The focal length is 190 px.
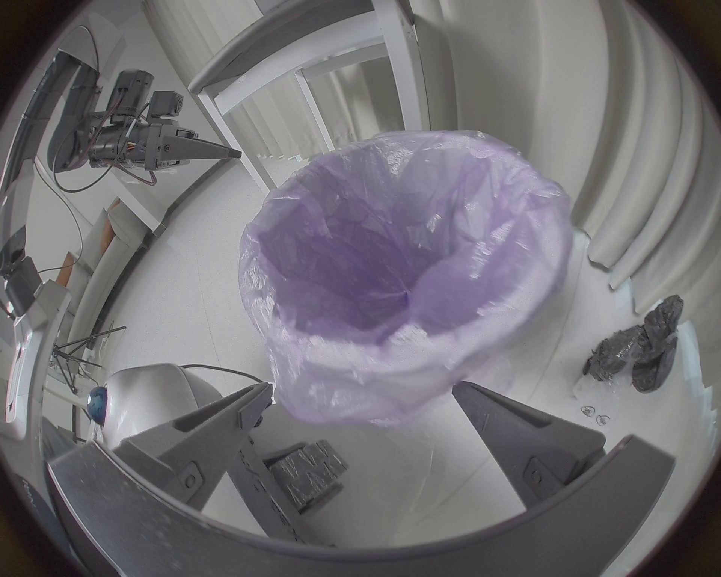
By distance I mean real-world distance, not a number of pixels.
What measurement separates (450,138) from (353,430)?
15.08 inches

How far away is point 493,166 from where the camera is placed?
0.125 meters

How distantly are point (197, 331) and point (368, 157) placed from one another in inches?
24.91

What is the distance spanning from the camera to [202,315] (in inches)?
19.58

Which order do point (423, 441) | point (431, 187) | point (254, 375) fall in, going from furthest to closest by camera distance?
point (254, 375) > point (423, 441) > point (431, 187)

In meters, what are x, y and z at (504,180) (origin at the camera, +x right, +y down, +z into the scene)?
(0.114, -0.086, 0.120)

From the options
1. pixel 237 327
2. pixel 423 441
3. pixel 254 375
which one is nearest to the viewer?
pixel 423 441

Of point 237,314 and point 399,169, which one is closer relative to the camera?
point 399,169

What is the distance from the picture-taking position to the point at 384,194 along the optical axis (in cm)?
21.0

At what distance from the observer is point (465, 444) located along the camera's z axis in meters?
0.202

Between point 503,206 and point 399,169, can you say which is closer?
point 503,206

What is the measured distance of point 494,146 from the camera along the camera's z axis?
0.386 feet

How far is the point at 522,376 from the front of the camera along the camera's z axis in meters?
0.220

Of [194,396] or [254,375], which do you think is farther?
[254,375]

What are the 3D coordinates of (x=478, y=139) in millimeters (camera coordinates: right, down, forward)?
(104, -131, 128)

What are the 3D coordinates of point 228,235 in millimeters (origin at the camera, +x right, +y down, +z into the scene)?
(-560, -226, 715)

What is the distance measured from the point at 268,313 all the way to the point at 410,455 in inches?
10.91

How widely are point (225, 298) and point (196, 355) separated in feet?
0.602

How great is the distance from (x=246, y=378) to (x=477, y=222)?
472 millimetres

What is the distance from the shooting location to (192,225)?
105.4 cm

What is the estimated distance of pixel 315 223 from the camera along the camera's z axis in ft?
0.620

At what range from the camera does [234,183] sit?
116.9 cm

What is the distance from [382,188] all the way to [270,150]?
1.280 meters
